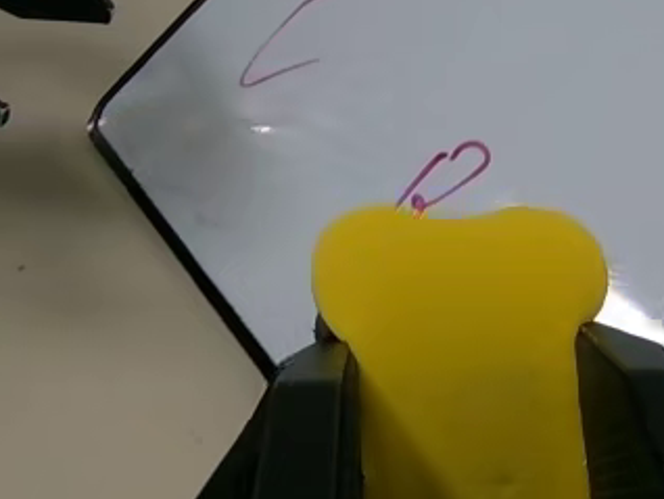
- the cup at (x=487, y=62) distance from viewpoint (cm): No cup visible
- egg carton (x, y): Not in frame
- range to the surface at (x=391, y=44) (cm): 24
